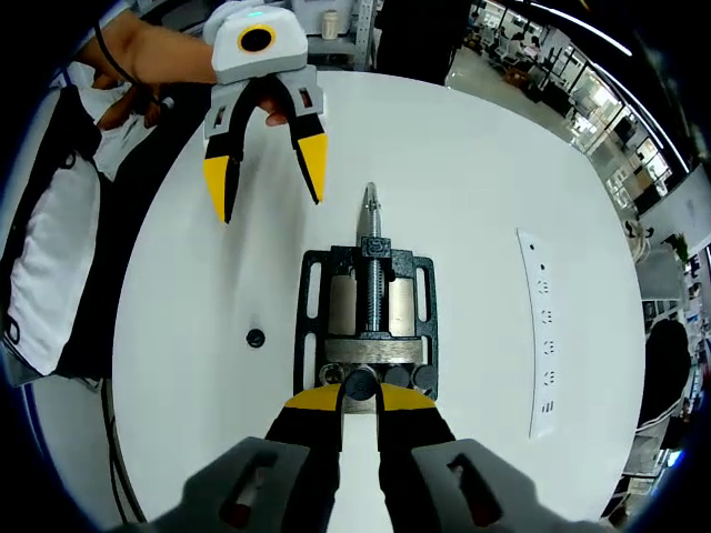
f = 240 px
The distance from the camera to the point at (440, 134) comes out to 13.5 inches.
The depth of the point at (487, 178) is 12.4 inches.
The z-distance from the camera to the point at (337, 408) is 3.3 inches.
The point at (323, 395) has a depth from the camera of 3.6 inches.
The distance from the point at (487, 178) to the point at (323, 395) is 14.8 inches.
The Euclidean distance from the point at (204, 446) to the point at (216, 423) measures 1.6 inches.
The point at (228, 130) and the point at (440, 134) sit about 13.7 inches from each other.
Looking through the camera, the point at (216, 423) is about 6.8 inches away.
